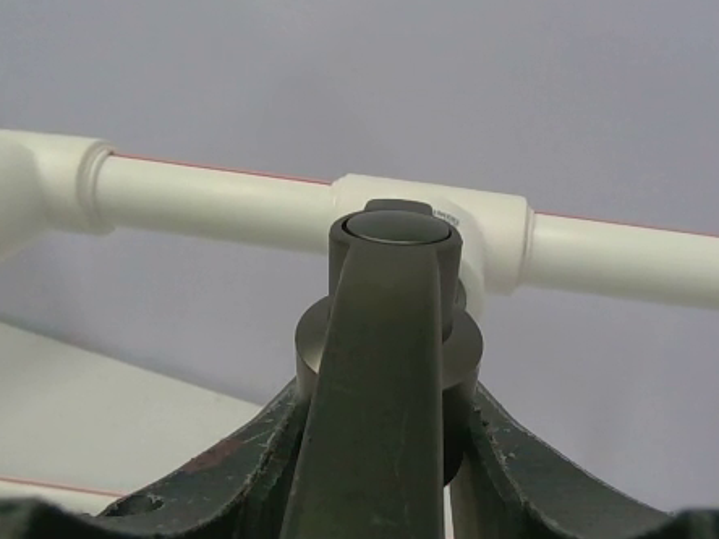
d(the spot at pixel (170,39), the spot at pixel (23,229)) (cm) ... 47.8
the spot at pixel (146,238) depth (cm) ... 73.7
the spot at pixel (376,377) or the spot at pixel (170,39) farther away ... spot at pixel (170,39)
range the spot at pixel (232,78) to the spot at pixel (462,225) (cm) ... 48.3
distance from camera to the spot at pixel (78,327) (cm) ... 83.7
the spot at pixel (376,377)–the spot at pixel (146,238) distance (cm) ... 68.4
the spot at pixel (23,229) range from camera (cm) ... 21.0
